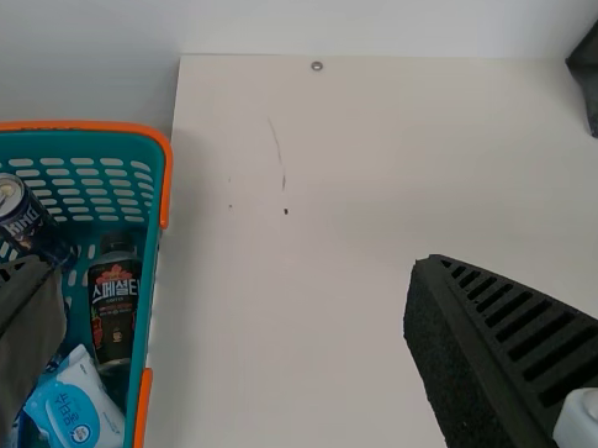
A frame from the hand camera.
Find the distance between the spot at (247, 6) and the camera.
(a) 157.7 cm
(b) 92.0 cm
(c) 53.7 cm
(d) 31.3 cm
c

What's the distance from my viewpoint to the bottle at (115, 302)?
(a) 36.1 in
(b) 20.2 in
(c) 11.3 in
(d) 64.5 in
b

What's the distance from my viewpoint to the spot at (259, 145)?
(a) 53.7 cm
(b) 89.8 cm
a

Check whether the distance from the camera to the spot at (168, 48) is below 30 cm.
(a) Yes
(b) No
b

